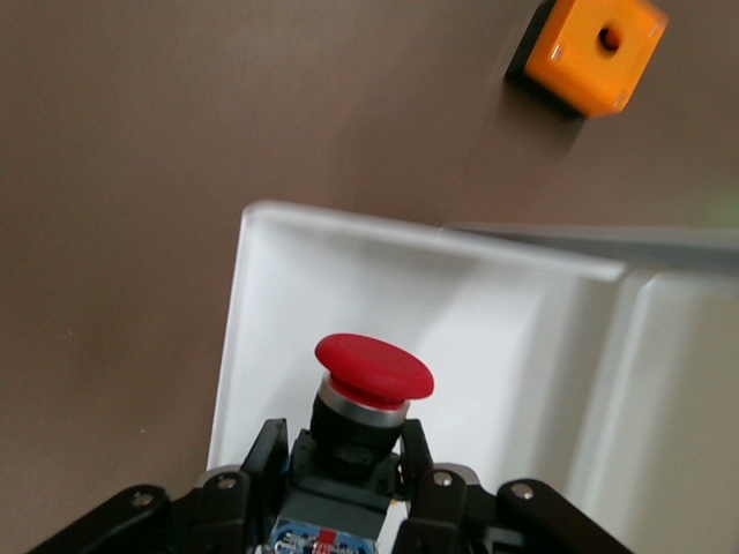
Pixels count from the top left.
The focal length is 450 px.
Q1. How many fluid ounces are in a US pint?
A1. There are 16 US fluid ounces in a US pint.

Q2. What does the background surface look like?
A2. A plain brown surface

Q3. quick q: the button located at (367,398) under 6 cm from the cam?
A3. no

Q4. Check whether the distance from the camera to the point at (45,135) is below 50 cm.
A4. yes

Q5. Measure the button located at (367,398) to the point at (330,377), straight line. [centimetres]
A5. 1.3

Q6. Is the point at (589,507) more than 10 cm from where the picture was taken?
A6. yes

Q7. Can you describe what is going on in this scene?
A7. A black gripper is holding a red mushroom-shaped push button with a silver collar and a black body over a white tray. An orange and black box with a hole in its face lies nearby on a brown surface.

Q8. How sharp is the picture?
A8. Somewhat blurry and grainy

